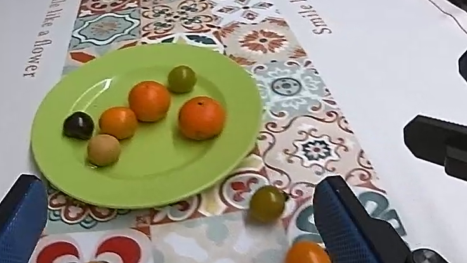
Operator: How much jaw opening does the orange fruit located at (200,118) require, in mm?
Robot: about 40 mm
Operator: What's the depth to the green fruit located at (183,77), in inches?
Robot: about 15.3 in
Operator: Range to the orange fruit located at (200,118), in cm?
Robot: about 32.7 cm
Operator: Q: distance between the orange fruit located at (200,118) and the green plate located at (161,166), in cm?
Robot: about 5.3 cm
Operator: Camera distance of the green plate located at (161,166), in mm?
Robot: about 322 mm
